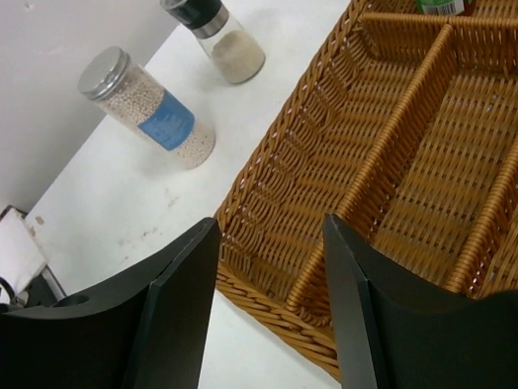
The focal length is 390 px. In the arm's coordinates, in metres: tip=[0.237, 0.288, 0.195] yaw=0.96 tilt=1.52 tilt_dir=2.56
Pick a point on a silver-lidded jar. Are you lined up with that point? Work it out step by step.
Silver-lidded jar: at (193, 1)
Going straight down, the gripper lands at: (392, 327)
Offset right in the image ≈ -0.118 m
Offset up in the image ≈ 0.317 m
Image right, in the arm's axes = (cos(yaw), sin(yaw)) = (cos(0.96), sin(0.96)) = (0.574, 0.819)
Image up, in the arm's axes = (-sin(yaw), cos(yaw)) = (-0.819, 0.574)
Move = offset right × image right + offset up × image up = -0.118 × (0.574, 0.819) + 0.317 × (-0.819, 0.574) = (-0.327, 0.085) m
Target = tip + move = (0.237, 0.288) + (-0.327, 0.085) = (-0.090, 0.373) m
Length of the move = √((-0.327)² + 0.085²) = 0.338 m
Lined up (within 0.02 m)? 0.338 ≥ 0.02, so no
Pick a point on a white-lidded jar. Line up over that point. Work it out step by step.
White-lidded jar: at (114, 81)
Going straight down, the gripper lands at: (392, 327)
Offset right in the image ≈ -0.185 m
Offset up in the image ≈ 0.214 m
Image right, in the arm's axes = (cos(yaw), sin(yaw)) = (cos(0.96), sin(0.96)) = (0.574, 0.819)
Image up, in the arm's axes = (-sin(yaw), cos(yaw)) = (-0.819, 0.574)
Move = offset right × image right + offset up × image up = -0.185 × (0.574, 0.819) + 0.214 × (-0.819, 0.574) = (-0.281, -0.029) m
Target = tip + move = (0.237, 0.288) + (-0.281, -0.029) = (-0.044, 0.259) m
Length of the move = √((-0.281)² + (-0.029)²) = 0.282 m
Lined up to begin with (within 0.02 m)? 0.282 ≥ 0.02, so no
